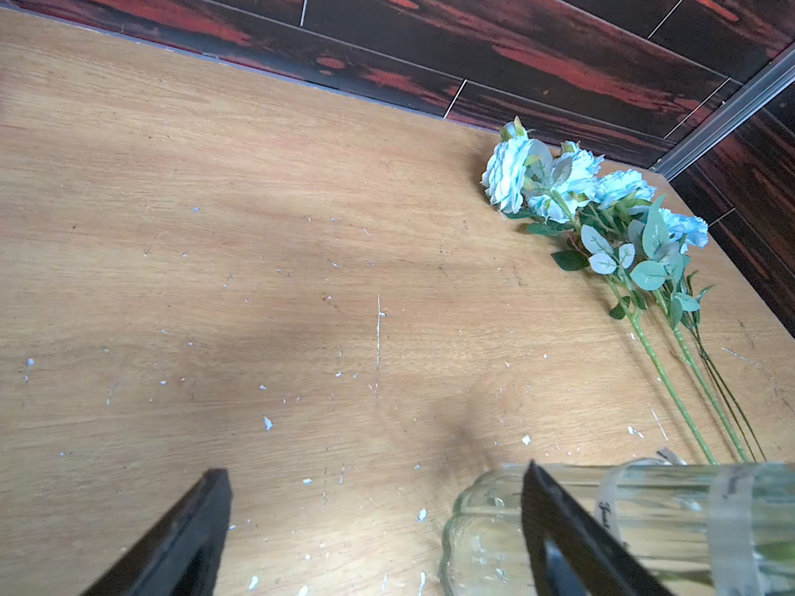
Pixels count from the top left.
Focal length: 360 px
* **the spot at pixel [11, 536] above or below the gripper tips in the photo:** below
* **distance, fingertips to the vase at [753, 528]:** 4.2 inches
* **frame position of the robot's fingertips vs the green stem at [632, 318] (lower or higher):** lower
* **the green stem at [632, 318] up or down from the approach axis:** down
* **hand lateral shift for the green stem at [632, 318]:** right: 10.6 inches
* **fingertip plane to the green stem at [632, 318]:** 9.7 inches
